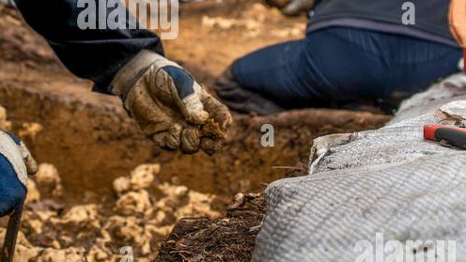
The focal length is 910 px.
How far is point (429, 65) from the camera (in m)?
1.953
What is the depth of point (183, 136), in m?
1.196
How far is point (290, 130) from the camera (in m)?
1.951
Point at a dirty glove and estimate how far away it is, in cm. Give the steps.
Pixel: (171, 104)
Opposite edges: (120, 68), (221, 144)
Size in pixels = √((221 − 120)² + (144 − 68)²) = 126 px
Physical size ≈ 16.6 cm
Depth = focal length × physical size ÷ size in pixels = 910 × 16.6 ÷ 126 = 119.9 cm
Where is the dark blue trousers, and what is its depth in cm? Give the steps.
Pixel: (336, 71)
Opposite edges: (217, 85), (461, 56)
Size in pixels = √((461 − 217)² + (85 − 56)²) = 246 px
Physical size ≈ 55.2 cm
Depth = focal length × physical size ÷ size in pixels = 910 × 55.2 ÷ 246 = 204.2 cm
